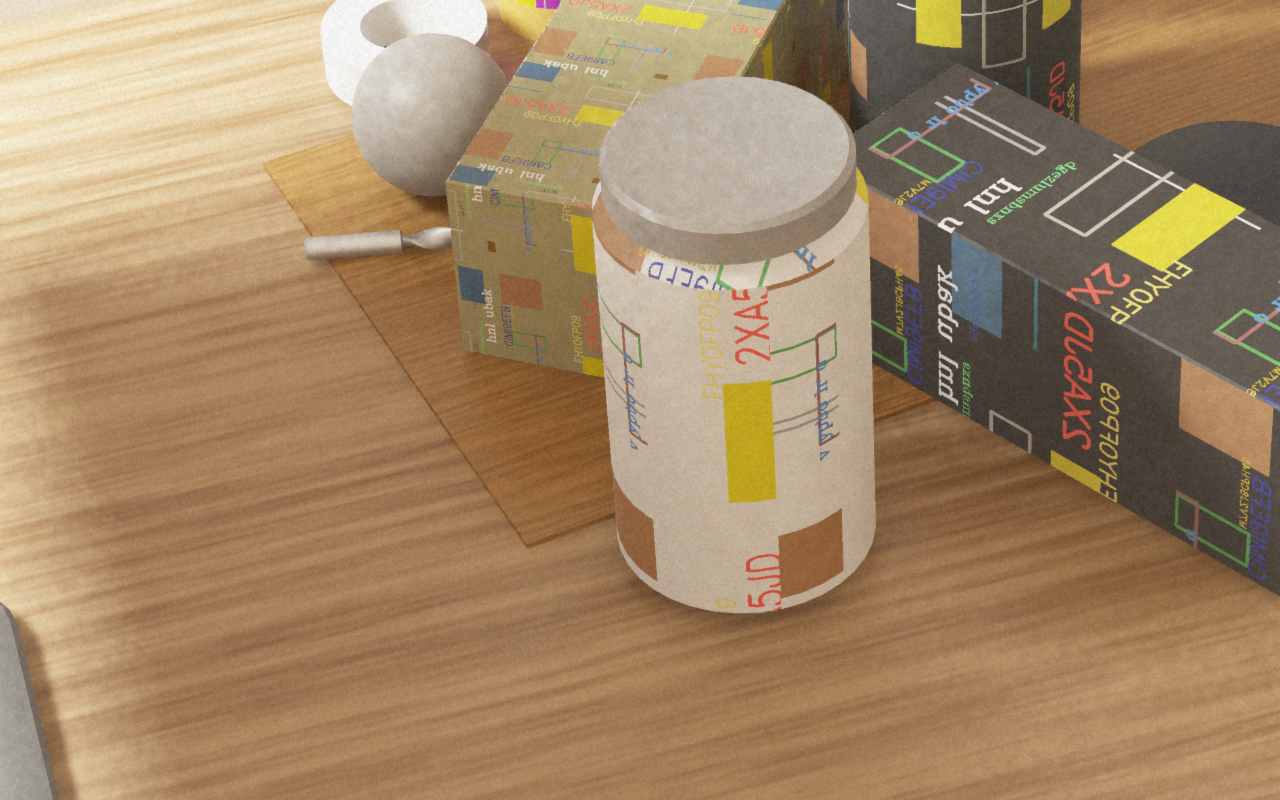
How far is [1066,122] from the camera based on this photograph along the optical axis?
1311 mm

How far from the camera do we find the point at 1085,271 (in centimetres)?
125.3

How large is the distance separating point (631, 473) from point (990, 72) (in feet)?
0.708

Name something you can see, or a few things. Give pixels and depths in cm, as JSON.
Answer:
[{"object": "ball", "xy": [423, 108], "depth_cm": 138.3}, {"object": "jar", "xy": [737, 343], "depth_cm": 117.4}]

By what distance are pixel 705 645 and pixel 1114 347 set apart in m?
0.155

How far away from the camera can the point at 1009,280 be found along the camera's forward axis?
1263mm

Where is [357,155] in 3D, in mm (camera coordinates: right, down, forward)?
(-101, -87, 1443)

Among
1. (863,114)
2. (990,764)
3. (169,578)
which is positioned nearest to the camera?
(990,764)

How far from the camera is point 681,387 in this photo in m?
1.190

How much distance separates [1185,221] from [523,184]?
8.34 inches

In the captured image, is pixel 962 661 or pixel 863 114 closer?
pixel 962 661

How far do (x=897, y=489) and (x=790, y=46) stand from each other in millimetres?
181

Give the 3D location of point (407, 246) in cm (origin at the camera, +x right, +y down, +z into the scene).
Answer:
(-8.0, -5.3, 140.1)

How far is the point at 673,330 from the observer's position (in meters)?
1.176

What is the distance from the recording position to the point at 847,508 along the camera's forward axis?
1.236 meters

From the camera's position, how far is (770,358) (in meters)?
1.180

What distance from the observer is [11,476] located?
1.324 metres

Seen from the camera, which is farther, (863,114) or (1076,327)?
(863,114)
